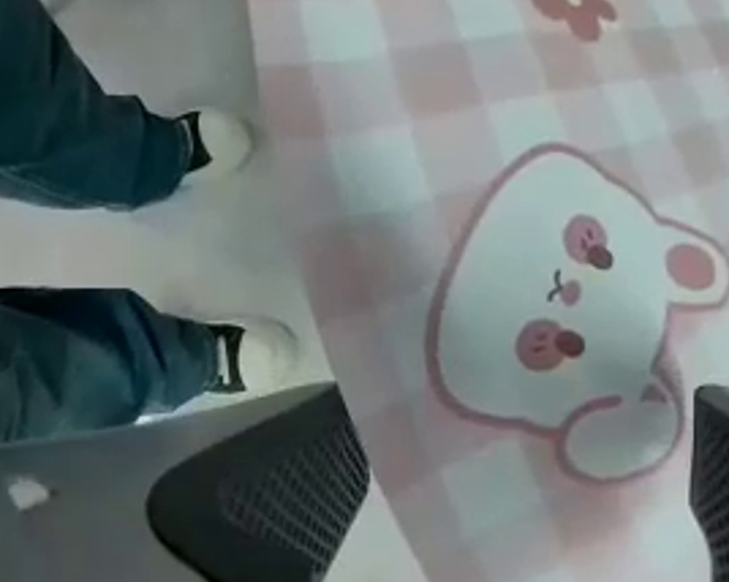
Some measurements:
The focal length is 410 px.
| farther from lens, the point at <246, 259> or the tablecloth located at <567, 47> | point at <246, 259> |
